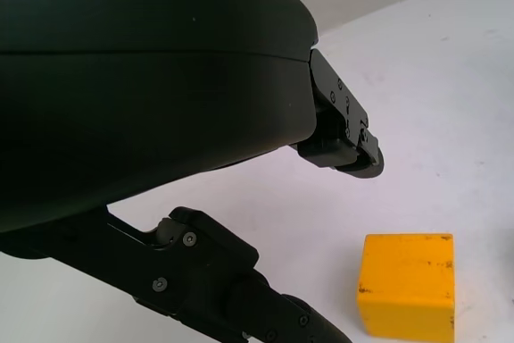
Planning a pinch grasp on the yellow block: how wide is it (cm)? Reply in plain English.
Width-wise, the yellow block comes in at 5.0 cm.

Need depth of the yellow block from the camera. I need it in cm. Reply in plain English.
Looking through the camera, the yellow block is about 18.9 cm away.

